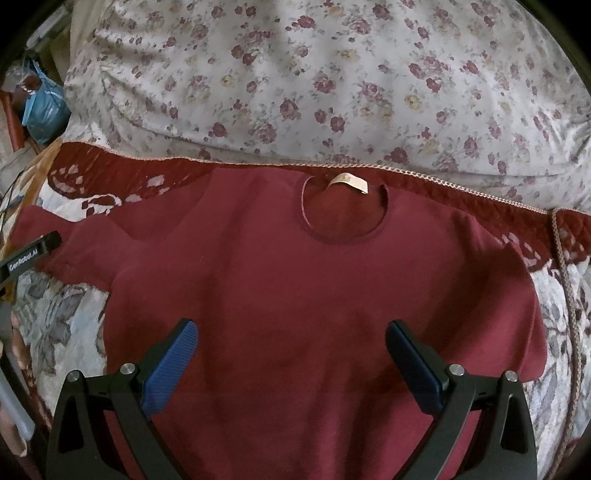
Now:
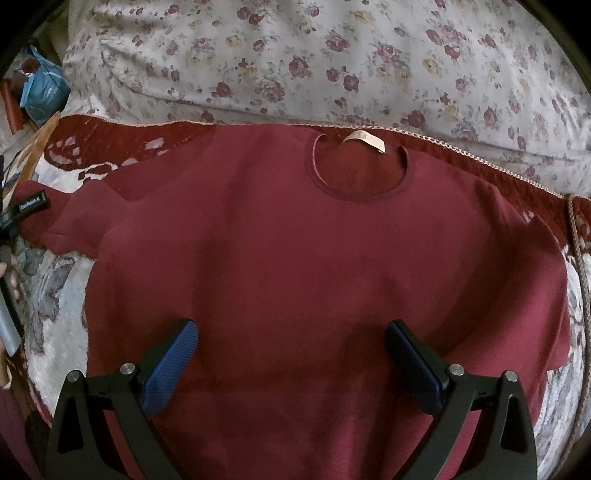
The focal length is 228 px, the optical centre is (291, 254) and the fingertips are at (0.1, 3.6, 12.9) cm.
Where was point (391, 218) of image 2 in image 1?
[369, 257]
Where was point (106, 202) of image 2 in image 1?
[112, 237]
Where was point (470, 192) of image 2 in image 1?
[446, 224]
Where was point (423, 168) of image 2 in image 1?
[402, 206]
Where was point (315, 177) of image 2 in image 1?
[303, 221]
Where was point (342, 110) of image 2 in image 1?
[330, 150]
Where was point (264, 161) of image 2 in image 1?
[258, 206]
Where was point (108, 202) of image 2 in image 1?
[114, 238]
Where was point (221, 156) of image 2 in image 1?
[219, 200]
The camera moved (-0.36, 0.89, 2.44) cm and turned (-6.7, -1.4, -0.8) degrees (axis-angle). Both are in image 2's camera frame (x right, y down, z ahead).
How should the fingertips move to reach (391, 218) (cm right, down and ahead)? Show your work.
Same point in image 1: (369, 257)
Lens distortion: too large to triangulate
Depth by eye ≈ 15.3 cm
Right of the camera ≈ 7.2 cm
Down from the camera ≈ -2.6 cm
Offset = (right, down, depth) - fingertips = (7.2, -2.6, 15.3) - (0.1, 3.6, 12.9) = (7.1, -6.2, 2.4) cm
Between the fingers? no
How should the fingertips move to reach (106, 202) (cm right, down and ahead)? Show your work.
Same point in image 1: (112, 237)
Lens distortion: too large to triangulate
Depth by eye ≈ 14.9 cm
Right of the camera ≈ -16.6 cm
Down from the camera ≈ -4.7 cm
Offset = (right, down, depth) - fingertips = (-16.6, -4.7, 14.9) - (0.1, 3.6, 12.9) = (-16.7, -8.3, 2.0) cm
Between the fingers? no
